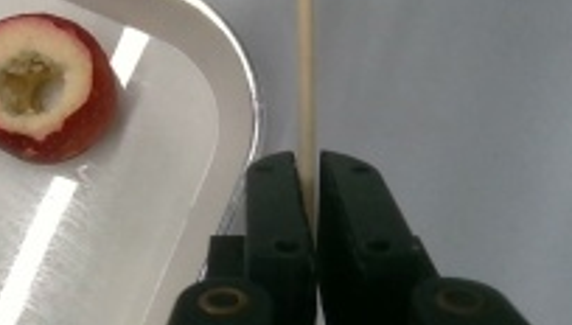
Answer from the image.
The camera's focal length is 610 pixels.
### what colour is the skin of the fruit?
dark red

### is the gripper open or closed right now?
It's closed, or nearly so, around a thin light-coloured stick.

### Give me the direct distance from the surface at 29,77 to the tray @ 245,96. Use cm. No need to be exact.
About 4 cm.

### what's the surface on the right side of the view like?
plain grey surface

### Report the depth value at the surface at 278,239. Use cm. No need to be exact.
It's roughly 8 cm from the lens.

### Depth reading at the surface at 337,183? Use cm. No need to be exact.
Looks like 9 cm.

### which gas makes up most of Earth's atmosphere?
nitrogen

